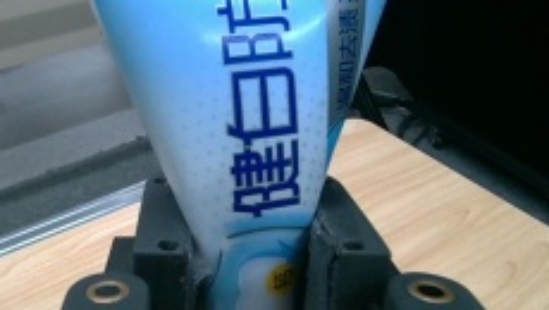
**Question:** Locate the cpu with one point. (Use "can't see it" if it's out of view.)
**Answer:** can't see it

